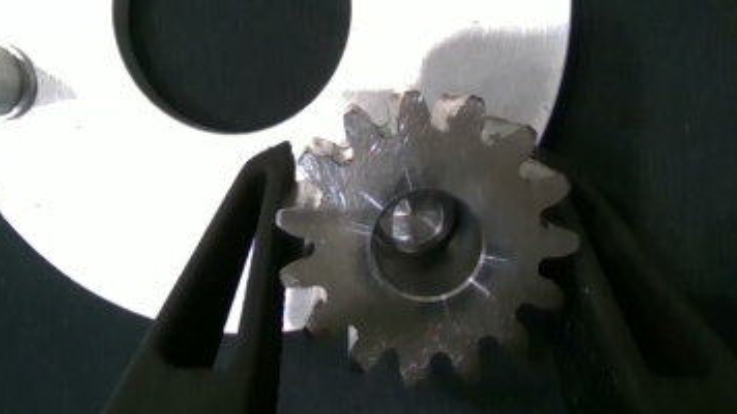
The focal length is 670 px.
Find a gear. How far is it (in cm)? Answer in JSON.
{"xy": [423, 199], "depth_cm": 10.0}
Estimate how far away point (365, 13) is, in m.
0.13
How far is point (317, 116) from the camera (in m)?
0.14
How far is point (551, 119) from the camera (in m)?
0.14
